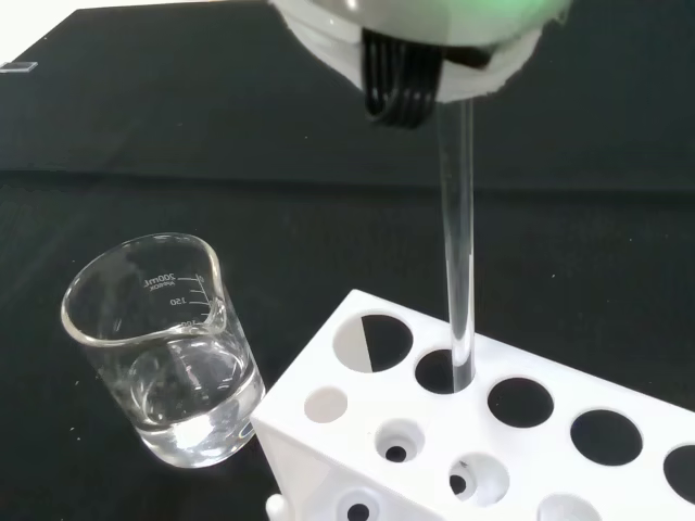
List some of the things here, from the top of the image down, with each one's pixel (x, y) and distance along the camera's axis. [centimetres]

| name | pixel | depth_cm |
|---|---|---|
| glass beaker | [154, 316] | 33.5 |
| white test tube rack | [532, 437] | 21.5 |

